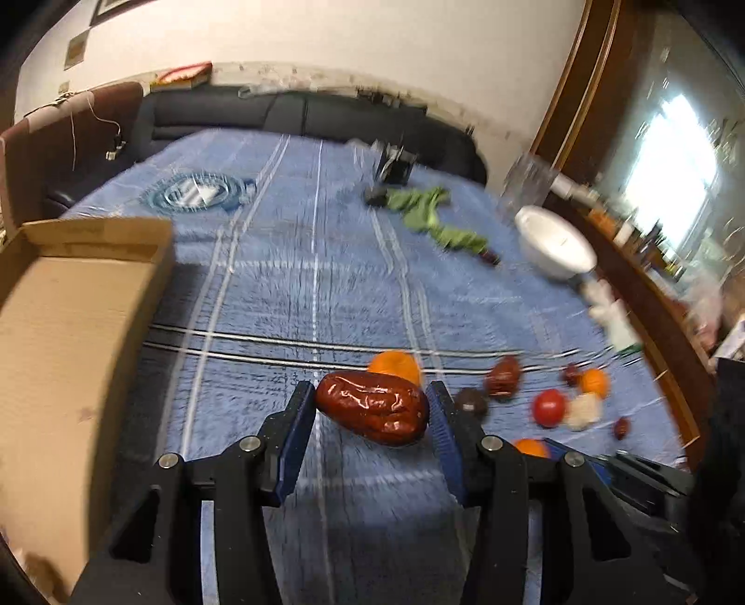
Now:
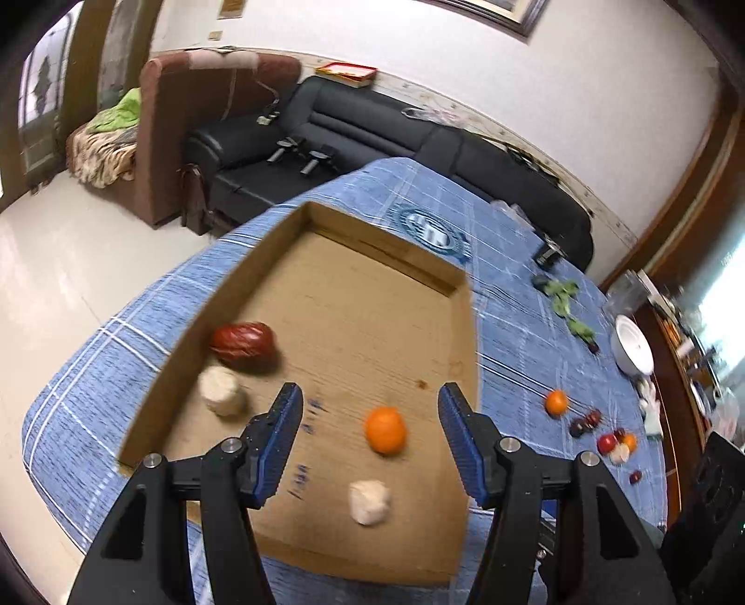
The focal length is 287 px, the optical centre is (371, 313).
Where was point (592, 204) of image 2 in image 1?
[472, 120]
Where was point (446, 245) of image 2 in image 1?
[212, 200]
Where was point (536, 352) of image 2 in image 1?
[350, 295]
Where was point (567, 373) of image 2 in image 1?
[429, 310]
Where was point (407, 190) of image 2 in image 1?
[187, 161]
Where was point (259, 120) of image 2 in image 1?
[107, 156]
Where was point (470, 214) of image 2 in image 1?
[277, 155]
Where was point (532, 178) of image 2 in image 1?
[394, 113]
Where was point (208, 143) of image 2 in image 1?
[58, 198]
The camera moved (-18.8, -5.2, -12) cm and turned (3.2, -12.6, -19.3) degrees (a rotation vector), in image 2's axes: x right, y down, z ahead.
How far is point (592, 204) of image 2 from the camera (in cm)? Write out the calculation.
Same point in image 1: (472, 120)
Lens distortion: too large to triangulate
Estimated depth ~ 118.1 cm
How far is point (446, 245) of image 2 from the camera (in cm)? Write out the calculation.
Same point in image 1: (212, 200)
Lens distortion: too large to triangulate
Estimated depth ~ 43.4 cm
